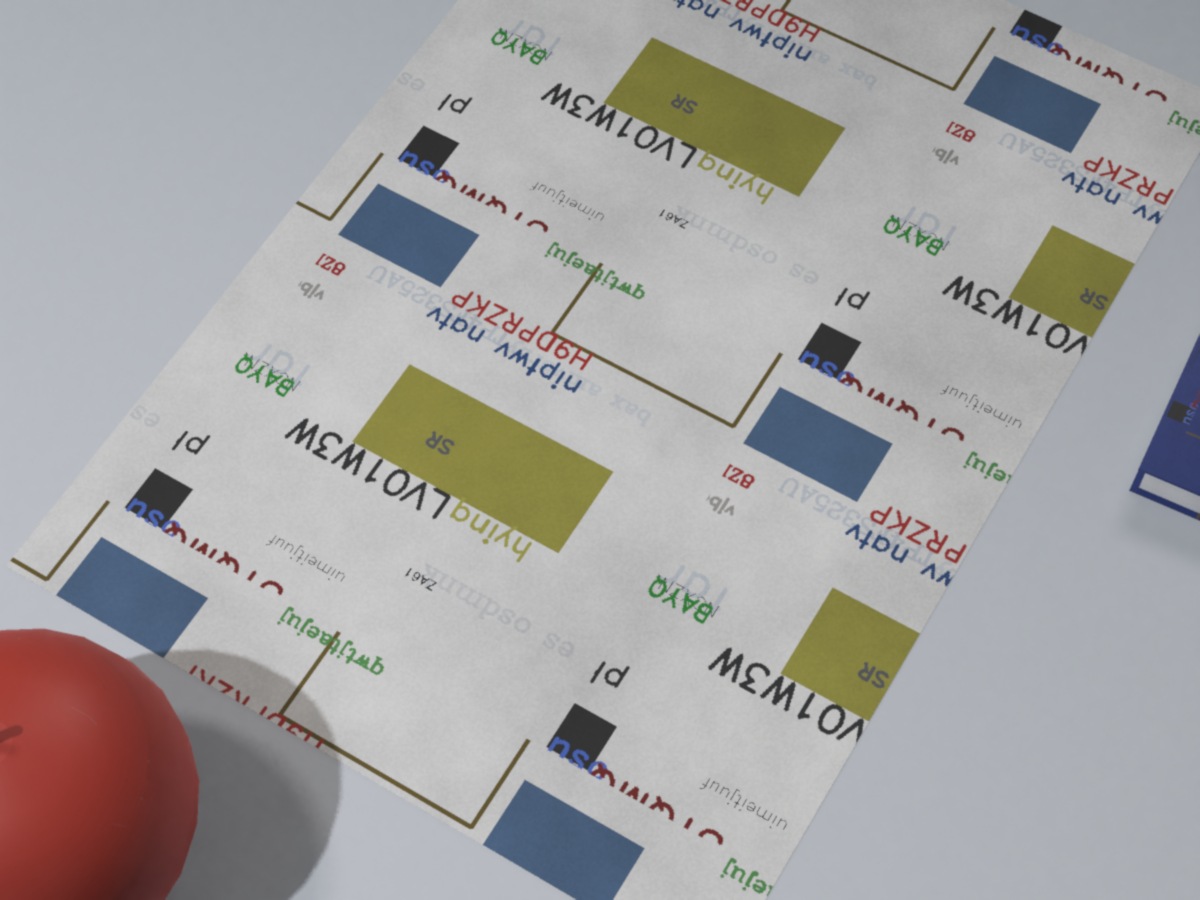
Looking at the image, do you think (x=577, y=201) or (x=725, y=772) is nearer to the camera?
(x=725, y=772)

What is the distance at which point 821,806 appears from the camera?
552mm

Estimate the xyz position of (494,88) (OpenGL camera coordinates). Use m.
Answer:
(-0.030, 0.104, -0.655)

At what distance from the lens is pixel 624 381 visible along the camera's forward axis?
609 millimetres

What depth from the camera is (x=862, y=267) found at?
2.051 ft

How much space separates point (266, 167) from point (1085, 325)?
23.2 centimetres

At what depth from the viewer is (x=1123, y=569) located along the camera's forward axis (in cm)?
58.1

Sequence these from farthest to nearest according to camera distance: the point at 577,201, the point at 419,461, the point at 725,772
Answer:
the point at 577,201
the point at 419,461
the point at 725,772

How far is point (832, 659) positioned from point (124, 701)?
0.177 m

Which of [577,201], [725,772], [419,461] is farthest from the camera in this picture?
[577,201]

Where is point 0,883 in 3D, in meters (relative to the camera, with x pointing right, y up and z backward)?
(-0.126, -0.091, -0.480)

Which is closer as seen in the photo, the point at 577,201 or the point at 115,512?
the point at 115,512

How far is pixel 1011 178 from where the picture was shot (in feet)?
2.096

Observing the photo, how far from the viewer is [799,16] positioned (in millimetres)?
667

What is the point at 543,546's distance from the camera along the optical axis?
0.585 m

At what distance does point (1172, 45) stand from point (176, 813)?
363 millimetres

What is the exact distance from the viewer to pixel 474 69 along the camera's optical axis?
25.92 inches

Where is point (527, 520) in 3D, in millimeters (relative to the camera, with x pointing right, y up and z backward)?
(-19, -18, -589)

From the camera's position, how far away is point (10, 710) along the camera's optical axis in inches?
19.24

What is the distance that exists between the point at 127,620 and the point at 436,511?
8.3 centimetres

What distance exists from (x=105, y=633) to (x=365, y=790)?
0.262 feet

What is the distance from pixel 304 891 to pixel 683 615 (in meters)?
0.116
